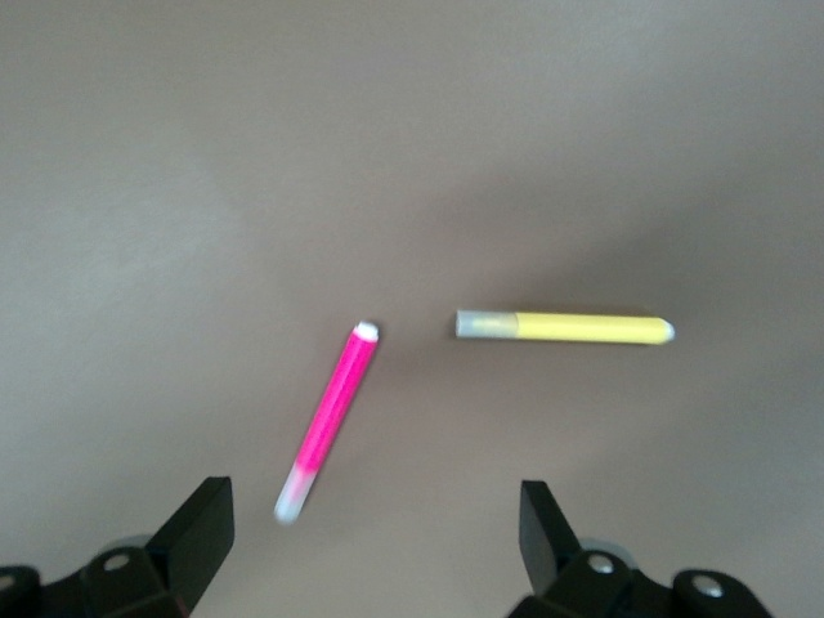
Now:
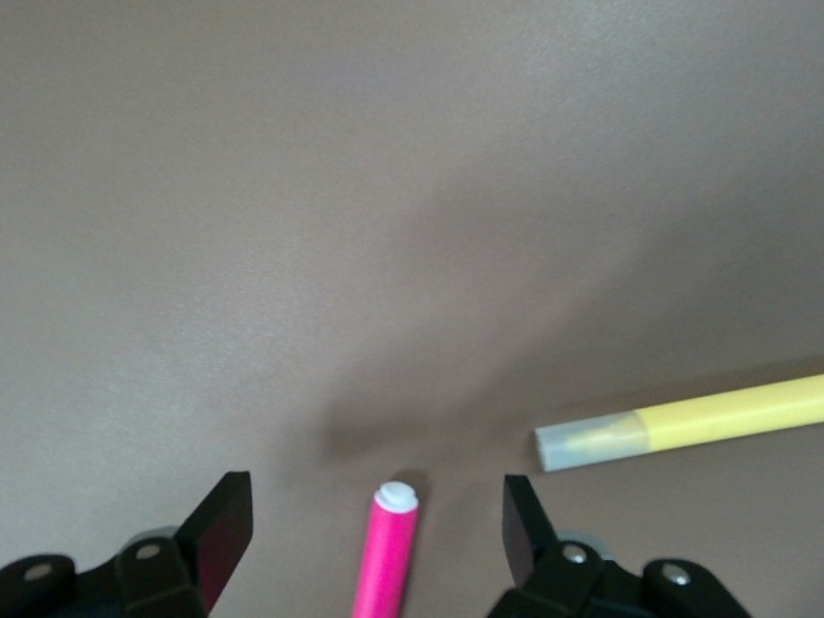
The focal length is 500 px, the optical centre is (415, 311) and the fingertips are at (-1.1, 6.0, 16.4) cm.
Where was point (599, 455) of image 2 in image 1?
[488, 333]
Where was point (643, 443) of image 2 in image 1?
[513, 331]
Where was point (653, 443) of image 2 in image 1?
[519, 333]
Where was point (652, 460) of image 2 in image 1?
[517, 345]
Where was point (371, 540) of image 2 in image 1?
[345, 355]
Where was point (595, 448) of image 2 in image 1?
[487, 329]
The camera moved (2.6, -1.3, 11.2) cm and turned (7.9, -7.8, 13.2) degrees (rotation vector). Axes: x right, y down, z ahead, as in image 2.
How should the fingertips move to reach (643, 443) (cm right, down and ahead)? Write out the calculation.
Same point in image 1: (513, 331)
Lens distortion: small
Without the rotation = (513, 331) rotated by (-7.9, 7.8, -13.2) degrees = (598, 370)
Disparity in y = 370 - 443 = -73 px
Pixels from centre = 370 - 311 = 59 px
Depth = (focal length * move down - pixels from centre * move ahead) / disparity = (500 * (-1.3) - 59 * 11.2) / (-73) = (-650 - 660.8) / (-73) = -1310.8 / (-73) = 18.0 cm
Right of the camera = (x - centre x) * depth / focal length = (643 - 415) * 18.0 / 500 = 8.2 cm
Down from the camera = (y - centre y) * depth / focal length = (443 - 311) * 18.0 / 500 = 4.8 cm
From the fingertips = (right, down, depth) - fingertips = (8.2, 4.8, 18.0) - (-1.1, 6.0, 16.4) = (9.3, -1.2, 1.6) cm
Would closing now pinch that exact spot? no
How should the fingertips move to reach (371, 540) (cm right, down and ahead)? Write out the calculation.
Same point in image 1: (345, 355)
Lens distortion: small
Without the rotation = (345, 355) rotated by (-7.9, 7.8, -13.2) degrees = (432, 432)
Disparity in y = 432 - 540 = -108 px
Pixels from centre = 432 - 311 = 121 px
Depth = (focal length * move down - pixels from centre * move ahead) / disparity = (500 * (-1.3) - 121 * 11.2) / (-108) = (-650 - 1355.2) / (-108) = -2005.2 / (-108) = 18.6 cm
Right of the camera = (x - centre x) * depth / focal length = (371 - 415) * 18.6 / 500 = -1.6 cm
Down from the camera = (y - centre y) * depth / focal length = (540 - 311) * 18.6 / 500 = 8.5 cm
From the fingertips = (right, down, depth) - fingertips = (-1.6, 8.5, 18.6) - (-1.1, 6.0, 16.4) = (-0.5, 2.5, 2.2) cm
Would closing now pinch that exact spot? no
